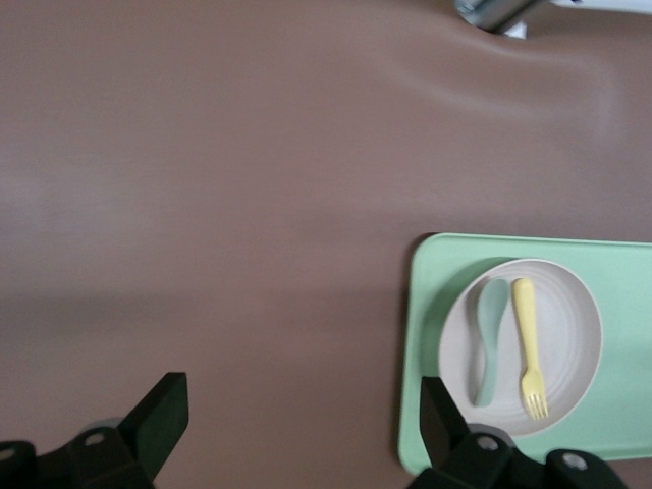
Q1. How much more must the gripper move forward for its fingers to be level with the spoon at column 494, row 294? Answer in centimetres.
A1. 24.7 centimeters

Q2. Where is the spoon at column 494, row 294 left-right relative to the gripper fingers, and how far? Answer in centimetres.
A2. Right 18.2 centimeters

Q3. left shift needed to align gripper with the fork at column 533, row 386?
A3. No

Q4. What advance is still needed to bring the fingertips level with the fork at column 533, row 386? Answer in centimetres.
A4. 25.7 centimeters

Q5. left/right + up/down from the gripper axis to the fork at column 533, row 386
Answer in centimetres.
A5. Right 23.4 centimeters, then down 11.2 centimeters

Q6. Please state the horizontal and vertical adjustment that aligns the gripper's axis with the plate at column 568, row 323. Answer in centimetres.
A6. Right 27.6 centimeters, then down 4.4 centimeters

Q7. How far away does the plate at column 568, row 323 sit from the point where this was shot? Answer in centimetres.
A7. 43.6 centimeters

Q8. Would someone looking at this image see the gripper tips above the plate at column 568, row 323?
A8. No

